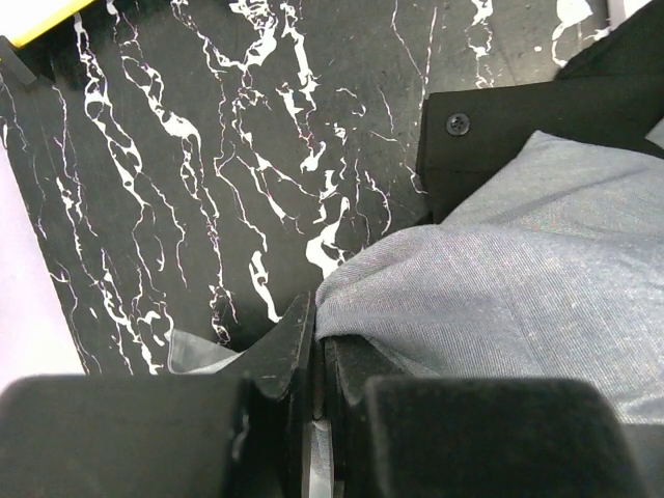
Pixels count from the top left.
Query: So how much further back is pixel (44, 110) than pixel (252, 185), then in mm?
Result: 47 mm.
